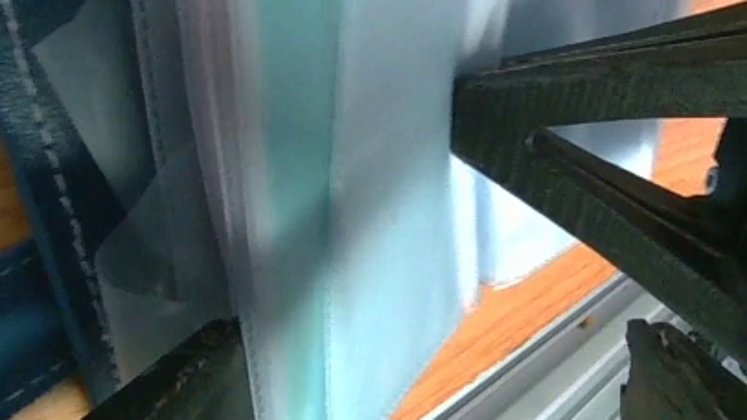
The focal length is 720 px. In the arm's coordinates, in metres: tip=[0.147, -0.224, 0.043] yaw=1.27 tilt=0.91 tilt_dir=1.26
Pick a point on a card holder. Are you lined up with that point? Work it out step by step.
Card holder: at (19, 19)
Going straight down, the gripper lands at: (321, 289)
Offset right in the picture ≈ -0.027 m
Offset up in the picture ≈ 0.047 m
Picture right, in the arm's axes = (cos(yaw), sin(yaw)) = (cos(1.27), sin(1.27)) = (0.296, 0.955)
Picture up, in the arm's axes = (-sin(yaw), cos(yaw)) = (-0.955, 0.296)
Move = offset right * picture right + offset up * picture up = -0.027 * (0.296, 0.955) + 0.047 * (-0.955, 0.296) = (-0.053, -0.012) m
New position = tip + move = (0.147, -0.224) + (-0.053, -0.012) = (0.094, -0.236) m
Length of the move = sqrt((-0.053)^2 + (-0.012)^2) = 0.054 m
Lined up (within 0.02 m)? 0.054 >= 0.02, so no
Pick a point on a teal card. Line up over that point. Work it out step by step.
Teal card: at (295, 205)
Going straight down, the gripper lands at: (321, 289)
Offset right in the picture ≈ -0.003 m
Offset up in the picture ≈ 0.017 m
Picture right, in the arm's axes = (cos(yaw), sin(yaw)) = (cos(1.27), sin(1.27)) = (0.296, 0.955)
Picture up, in the arm's axes = (-sin(yaw), cos(yaw)) = (-0.955, 0.296)
Move = offset right * picture right + offset up * picture up = -0.003 * (0.296, 0.955) + 0.017 * (-0.955, 0.296) = (-0.017, 0.002) m
New position = tip + move = (0.147, -0.224) + (-0.017, 0.002) = (0.130, -0.222) m
Length of the move = sqrt((-0.017)^2 + 0.002^2) = 0.017 m
Lined up before the move (within 0.02 m)? 0.017 < 0.02, so yes
